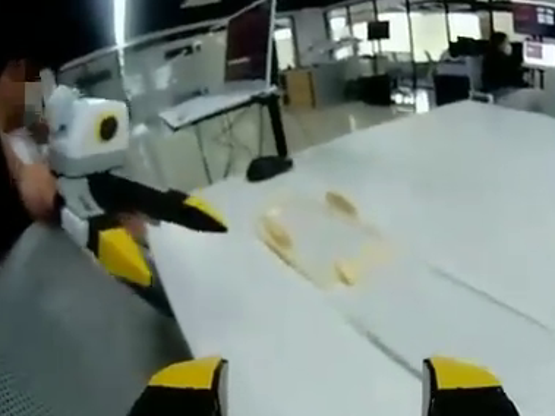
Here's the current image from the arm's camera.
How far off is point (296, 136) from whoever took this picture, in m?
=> From where the picture was taken, point (296, 136) is about 3.63 meters away.
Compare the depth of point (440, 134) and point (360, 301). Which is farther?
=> Of point (440, 134) and point (360, 301), the camera is farther from point (440, 134).
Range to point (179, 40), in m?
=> Measured from the camera, point (179, 40) is 4.89 meters away.
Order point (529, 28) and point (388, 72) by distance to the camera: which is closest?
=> Of the two, point (529, 28) and point (388, 72), the one nearest the camera is point (529, 28).
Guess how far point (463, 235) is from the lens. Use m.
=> Looking through the camera, point (463, 235) is about 0.33 meters away.
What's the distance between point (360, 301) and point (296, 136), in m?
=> The 3D distance between point (360, 301) and point (296, 136) comes to 3.48 meters.
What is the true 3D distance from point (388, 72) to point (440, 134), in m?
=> The distance from point (388, 72) to point (440, 134) is 4.78 meters.
